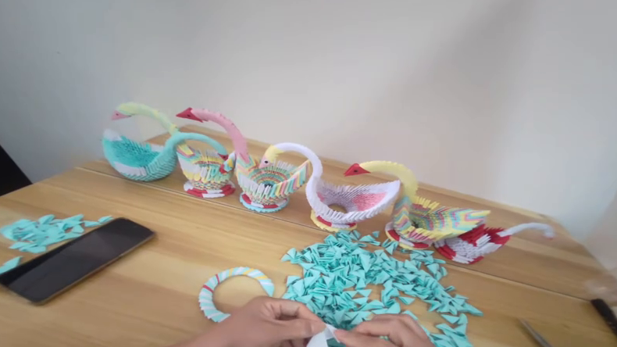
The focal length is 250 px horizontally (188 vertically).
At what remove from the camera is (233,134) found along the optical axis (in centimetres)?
42.9

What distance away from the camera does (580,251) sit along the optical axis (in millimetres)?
582

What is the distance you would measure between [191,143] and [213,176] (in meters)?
0.116

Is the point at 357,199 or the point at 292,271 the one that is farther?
the point at 357,199

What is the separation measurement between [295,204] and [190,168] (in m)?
0.221

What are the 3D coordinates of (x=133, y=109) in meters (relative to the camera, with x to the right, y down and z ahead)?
(-0.302, -0.141, 0.455)

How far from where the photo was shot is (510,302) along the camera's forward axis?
15.04 inches

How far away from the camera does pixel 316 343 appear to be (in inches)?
7.70

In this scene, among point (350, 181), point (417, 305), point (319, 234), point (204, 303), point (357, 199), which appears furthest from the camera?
point (350, 181)

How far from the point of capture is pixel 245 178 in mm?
444

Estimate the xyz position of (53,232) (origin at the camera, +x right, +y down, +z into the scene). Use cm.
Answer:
(-37.6, 11.4, 33.2)

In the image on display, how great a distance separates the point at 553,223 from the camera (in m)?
0.735

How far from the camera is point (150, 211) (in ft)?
1.393

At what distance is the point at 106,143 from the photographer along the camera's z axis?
0.458m

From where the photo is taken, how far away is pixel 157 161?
45.8 centimetres

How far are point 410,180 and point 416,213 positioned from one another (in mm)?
141

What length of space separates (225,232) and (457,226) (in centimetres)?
41.3

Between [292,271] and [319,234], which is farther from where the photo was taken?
[319,234]

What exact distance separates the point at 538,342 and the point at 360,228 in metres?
0.346

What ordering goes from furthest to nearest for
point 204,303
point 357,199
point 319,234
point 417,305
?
point 357,199
point 319,234
point 417,305
point 204,303

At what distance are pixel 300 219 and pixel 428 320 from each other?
30.2 centimetres

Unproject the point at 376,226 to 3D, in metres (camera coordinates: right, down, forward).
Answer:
(0.143, 0.149, 0.499)
